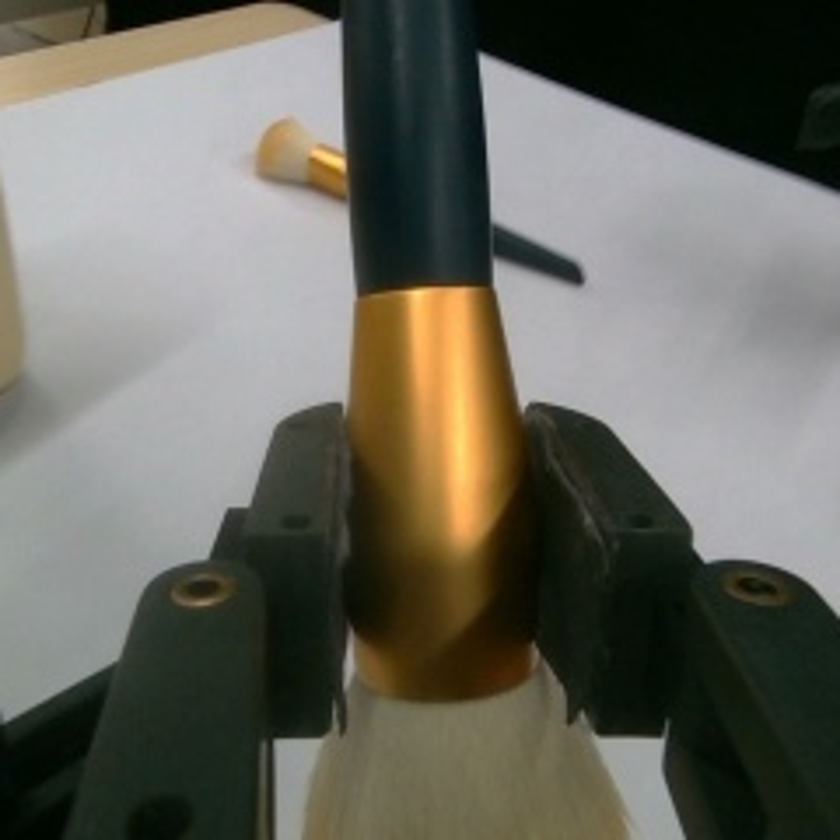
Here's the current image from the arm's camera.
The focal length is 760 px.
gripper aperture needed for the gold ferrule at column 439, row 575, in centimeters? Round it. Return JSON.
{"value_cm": 2}
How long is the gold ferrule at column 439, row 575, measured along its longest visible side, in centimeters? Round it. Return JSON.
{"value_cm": 4}
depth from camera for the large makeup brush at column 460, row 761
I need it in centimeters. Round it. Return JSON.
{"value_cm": 8}
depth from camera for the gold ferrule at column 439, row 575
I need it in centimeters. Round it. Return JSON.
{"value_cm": 8}
